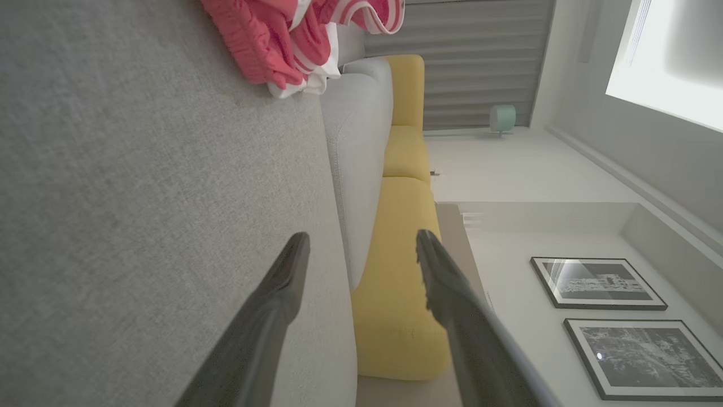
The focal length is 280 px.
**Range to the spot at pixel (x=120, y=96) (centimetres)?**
I'd say 10.7 centimetres.

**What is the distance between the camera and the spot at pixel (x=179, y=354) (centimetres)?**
Depth: 14.0 centimetres.

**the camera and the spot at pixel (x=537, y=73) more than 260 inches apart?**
no

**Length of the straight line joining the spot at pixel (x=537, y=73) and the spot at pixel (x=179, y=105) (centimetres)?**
approx 414.0 centimetres

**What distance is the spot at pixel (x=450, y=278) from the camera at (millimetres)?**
It's roughly 81 millimetres from the lens.

